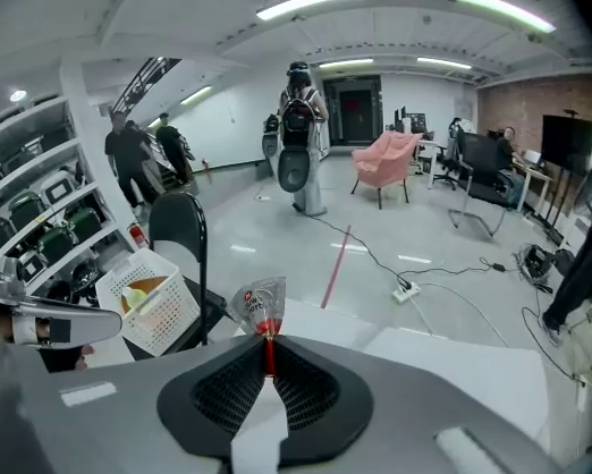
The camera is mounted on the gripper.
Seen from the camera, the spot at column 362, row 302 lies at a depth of 1.0 m.
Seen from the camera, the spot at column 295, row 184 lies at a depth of 1.6 m.
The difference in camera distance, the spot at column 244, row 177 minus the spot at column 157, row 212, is 2.9 m.
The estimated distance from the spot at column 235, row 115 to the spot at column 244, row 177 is 2.0 m.
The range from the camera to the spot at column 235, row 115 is 3.8 m.
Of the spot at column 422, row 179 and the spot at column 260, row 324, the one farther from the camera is the spot at column 422, row 179.
